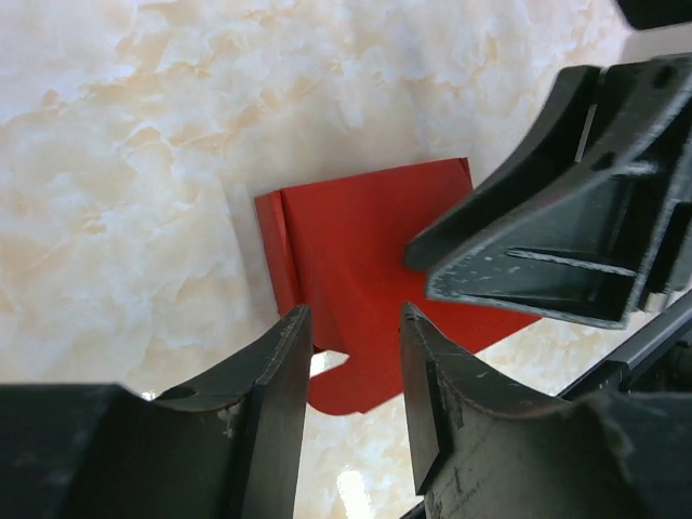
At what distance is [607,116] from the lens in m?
0.183

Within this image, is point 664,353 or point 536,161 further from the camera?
point 664,353

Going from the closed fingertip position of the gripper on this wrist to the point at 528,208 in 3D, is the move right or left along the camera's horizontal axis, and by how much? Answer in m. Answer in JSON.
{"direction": "right", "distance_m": 0.067}

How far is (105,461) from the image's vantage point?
3.5 cm

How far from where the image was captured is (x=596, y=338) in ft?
1.238

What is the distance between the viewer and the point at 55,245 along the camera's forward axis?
0.169 metres

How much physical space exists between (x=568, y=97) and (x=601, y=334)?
273mm

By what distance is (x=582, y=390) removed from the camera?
0.365 meters

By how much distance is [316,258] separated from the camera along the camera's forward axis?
0.611ft

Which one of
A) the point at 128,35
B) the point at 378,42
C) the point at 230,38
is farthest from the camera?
the point at 378,42

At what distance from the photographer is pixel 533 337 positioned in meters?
0.330

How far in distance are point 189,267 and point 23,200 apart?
6.8 cm

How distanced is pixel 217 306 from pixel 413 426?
12.5 cm

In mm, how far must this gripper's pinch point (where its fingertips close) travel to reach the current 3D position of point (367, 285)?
44

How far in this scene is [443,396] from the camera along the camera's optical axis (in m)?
0.077

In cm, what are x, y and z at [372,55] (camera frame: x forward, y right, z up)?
(24.8, 1.2, 12.1)

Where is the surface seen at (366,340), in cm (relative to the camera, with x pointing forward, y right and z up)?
(18.1, 0.6, -3.4)

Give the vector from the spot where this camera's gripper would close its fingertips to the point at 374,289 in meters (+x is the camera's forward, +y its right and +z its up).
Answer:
(0.044, 0.010, 0.006)

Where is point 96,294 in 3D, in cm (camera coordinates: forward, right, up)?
(17.7, -10.8, -1.5)

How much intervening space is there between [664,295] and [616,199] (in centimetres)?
4.3

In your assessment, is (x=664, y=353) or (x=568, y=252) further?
(x=664, y=353)

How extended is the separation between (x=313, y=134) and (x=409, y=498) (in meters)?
0.230

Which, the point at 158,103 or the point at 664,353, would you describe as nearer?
the point at 158,103

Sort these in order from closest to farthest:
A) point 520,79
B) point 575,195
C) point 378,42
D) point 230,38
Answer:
point 575,195
point 230,38
point 378,42
point 520,79

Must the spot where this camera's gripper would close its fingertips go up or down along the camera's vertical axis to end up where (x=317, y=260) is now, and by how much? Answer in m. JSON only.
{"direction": "up", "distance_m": 0.019}

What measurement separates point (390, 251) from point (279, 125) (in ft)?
0.287

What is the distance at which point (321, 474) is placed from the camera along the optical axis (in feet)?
0.766
